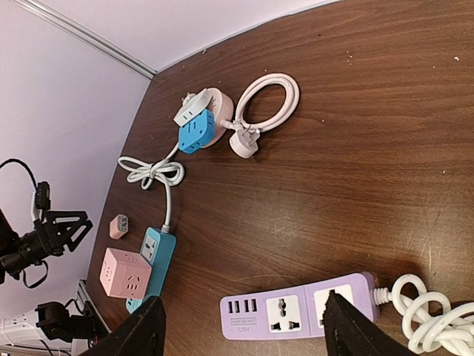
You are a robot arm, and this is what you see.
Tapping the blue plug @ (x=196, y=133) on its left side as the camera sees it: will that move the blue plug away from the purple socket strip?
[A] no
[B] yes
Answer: A
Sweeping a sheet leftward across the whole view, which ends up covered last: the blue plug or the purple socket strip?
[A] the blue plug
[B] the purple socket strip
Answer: A
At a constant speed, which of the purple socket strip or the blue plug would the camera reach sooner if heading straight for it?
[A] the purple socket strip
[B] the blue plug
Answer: A
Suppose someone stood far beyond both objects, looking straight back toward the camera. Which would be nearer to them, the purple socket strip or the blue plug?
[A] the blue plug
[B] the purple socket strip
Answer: A
